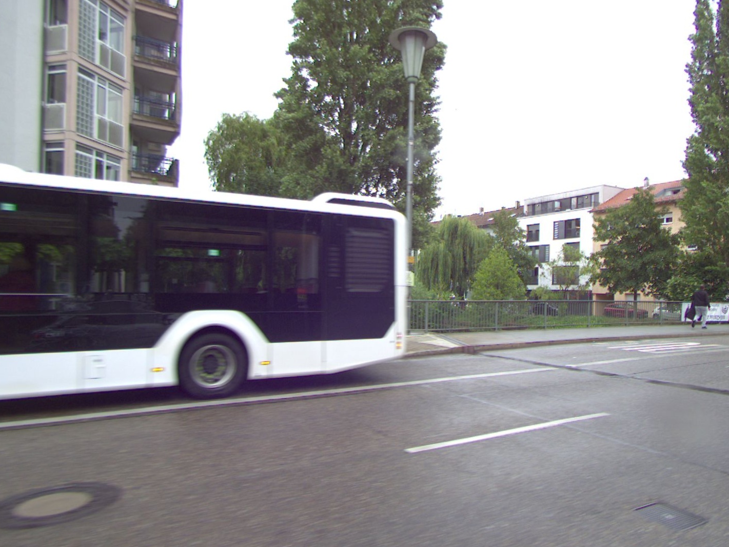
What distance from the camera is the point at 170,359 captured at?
6.98 m

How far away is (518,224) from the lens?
191 ft

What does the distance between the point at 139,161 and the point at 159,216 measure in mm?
21714

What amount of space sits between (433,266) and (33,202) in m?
58.5

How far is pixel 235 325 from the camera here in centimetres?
753

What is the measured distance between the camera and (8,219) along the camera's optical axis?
25.7 ft

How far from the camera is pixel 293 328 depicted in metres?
7.83

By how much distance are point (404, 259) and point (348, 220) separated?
1237mm

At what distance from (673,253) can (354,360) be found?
146 feet

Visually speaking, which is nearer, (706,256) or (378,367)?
(378,367)

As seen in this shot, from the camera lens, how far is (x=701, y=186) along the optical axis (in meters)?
36.7

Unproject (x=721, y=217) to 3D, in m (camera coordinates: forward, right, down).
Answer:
(34.68, 25.05, -3.76)

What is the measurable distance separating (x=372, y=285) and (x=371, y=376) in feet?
5.01

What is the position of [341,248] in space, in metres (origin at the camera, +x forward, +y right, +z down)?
(8.41, -0.38, -0.39)

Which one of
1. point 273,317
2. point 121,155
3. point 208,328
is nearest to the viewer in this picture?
point 208,328

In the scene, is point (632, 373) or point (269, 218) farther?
point (632, 373)

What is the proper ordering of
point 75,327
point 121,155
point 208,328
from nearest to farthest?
point 75,327 < point 208,328 < point 121,155

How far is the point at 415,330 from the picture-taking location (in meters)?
8.84

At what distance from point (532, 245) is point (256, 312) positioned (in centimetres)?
6576

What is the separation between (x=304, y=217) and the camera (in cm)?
800

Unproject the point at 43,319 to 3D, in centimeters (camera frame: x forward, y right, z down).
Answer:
(632, -393, 55)

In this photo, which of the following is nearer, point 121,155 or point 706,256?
point 121,155

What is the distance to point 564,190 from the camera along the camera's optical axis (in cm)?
6549
